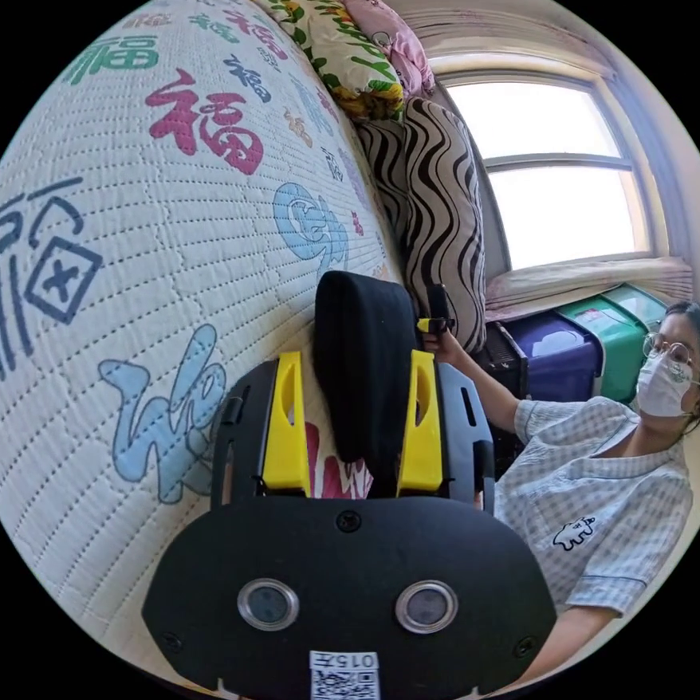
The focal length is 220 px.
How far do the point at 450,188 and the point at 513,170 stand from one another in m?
1.064

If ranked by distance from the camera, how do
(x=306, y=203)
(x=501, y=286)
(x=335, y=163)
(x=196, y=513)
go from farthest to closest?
(x=501, y=286) → (x=335, y=163) → (x=306, y=203) → (x=196, y=513)

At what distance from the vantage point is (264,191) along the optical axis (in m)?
0.158

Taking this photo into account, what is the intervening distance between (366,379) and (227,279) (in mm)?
129

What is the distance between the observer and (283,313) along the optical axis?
173mm

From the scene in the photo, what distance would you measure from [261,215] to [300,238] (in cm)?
5.6

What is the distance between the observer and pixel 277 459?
2.70 inches

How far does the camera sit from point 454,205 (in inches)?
24.42

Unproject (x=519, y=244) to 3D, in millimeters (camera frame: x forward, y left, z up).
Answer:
(1136, -1141, 709)

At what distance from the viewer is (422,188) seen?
2.057ft

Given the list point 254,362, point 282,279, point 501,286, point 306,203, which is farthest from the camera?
point 501,286

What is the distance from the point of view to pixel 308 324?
20.5 cm

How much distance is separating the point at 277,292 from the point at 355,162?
627mm

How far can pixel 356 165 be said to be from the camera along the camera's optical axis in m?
0.520

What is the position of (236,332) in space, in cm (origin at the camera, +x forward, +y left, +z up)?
(12.9, 7.1, 1.1)

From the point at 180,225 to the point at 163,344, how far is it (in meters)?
0.069

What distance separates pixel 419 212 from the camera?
0.656 metres

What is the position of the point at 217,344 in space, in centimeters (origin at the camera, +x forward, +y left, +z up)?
(11.4, 7.6, 0.3)

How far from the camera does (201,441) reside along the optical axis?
0.095 meters

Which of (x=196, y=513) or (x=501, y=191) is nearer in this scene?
(x=196, y=513)

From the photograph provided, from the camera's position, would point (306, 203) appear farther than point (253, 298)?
Yes

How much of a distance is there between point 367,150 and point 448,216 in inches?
20.11

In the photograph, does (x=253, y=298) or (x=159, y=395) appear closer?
(x=159, y=395)
